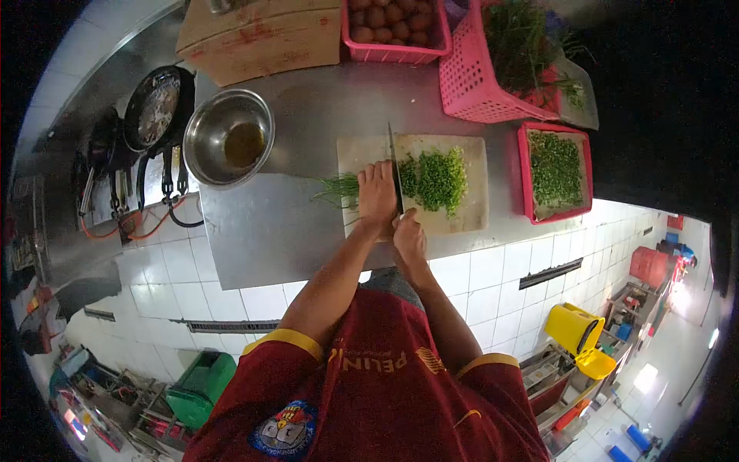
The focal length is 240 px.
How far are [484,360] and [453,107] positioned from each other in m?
0.50

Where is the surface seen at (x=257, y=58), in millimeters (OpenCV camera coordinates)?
(-251, -401, 376)

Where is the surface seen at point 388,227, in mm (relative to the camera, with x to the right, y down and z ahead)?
(39, -16, 479)

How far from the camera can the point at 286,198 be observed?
47.2 centimetres

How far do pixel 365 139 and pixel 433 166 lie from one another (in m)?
0.16

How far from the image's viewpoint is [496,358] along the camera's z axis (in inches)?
12.18

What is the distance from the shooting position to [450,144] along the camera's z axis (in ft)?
1.63

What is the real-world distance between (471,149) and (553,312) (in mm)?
2195

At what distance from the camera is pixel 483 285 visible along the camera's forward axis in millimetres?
1517

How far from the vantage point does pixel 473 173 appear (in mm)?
512

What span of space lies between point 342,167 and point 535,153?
1.790 ft

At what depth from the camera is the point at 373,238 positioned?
448mm

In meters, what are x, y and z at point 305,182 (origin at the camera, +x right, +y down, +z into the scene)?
(-0.133, -0.110, 0.474)

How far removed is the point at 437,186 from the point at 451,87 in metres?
0.23

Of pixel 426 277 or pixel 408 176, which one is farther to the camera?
pixel 408 176

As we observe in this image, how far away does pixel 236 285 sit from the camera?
0.49 meters

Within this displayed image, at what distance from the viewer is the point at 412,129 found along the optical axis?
1.588 feet

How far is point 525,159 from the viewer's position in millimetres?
498

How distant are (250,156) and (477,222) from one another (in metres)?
0.55
